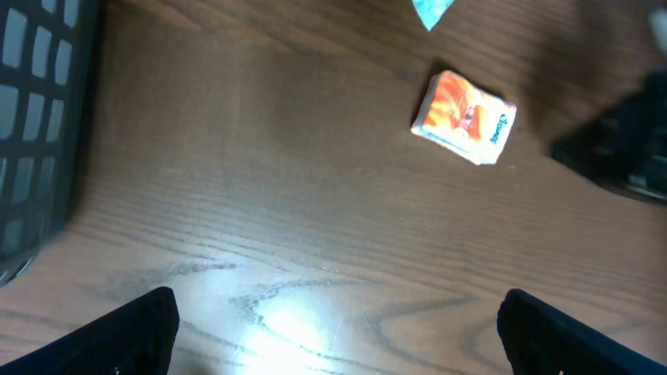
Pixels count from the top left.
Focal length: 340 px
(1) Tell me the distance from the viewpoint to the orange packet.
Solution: 11.4 inches.
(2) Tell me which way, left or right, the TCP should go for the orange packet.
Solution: Right.
